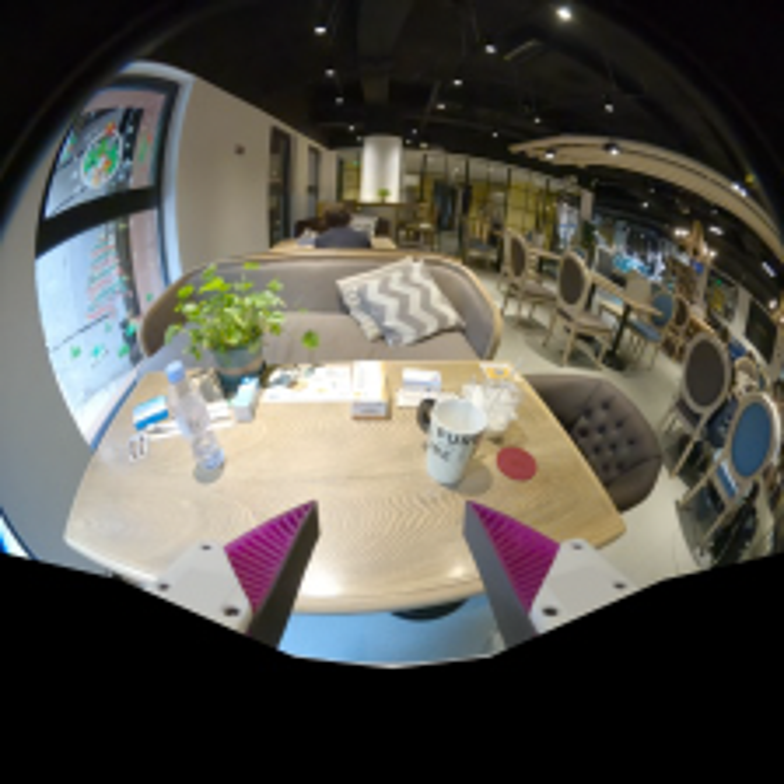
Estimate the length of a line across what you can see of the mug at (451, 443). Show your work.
Real size ≈ 13.8 cm
Edges: (451, 400), (451, 481)
Size in pixels = 481 - 400 = 81 px
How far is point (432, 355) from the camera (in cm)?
133.6
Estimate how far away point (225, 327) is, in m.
0.594
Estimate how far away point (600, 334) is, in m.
2.181
